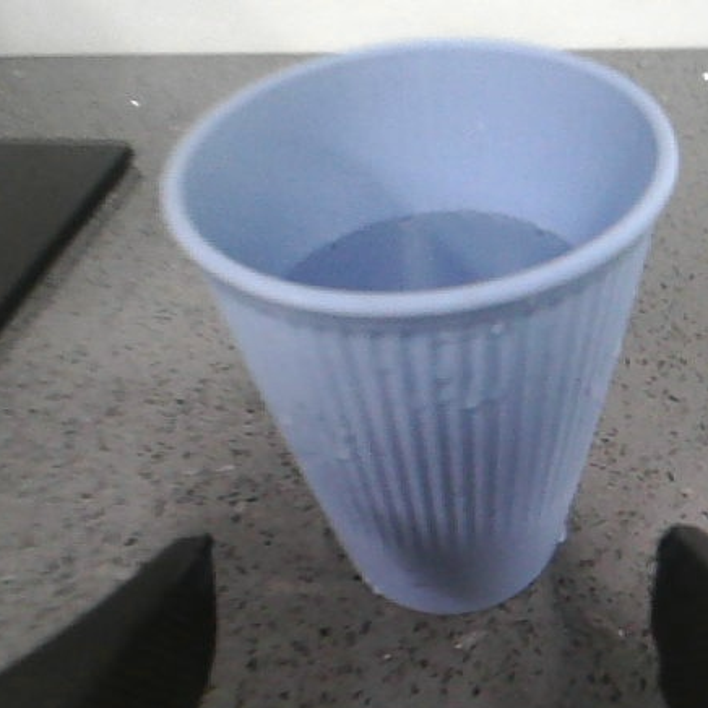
A grasp on the light blue cup requires a jaw opening of about 0.074 m.
The estimated depth of the light blue cup from the camera is 0.119 m.
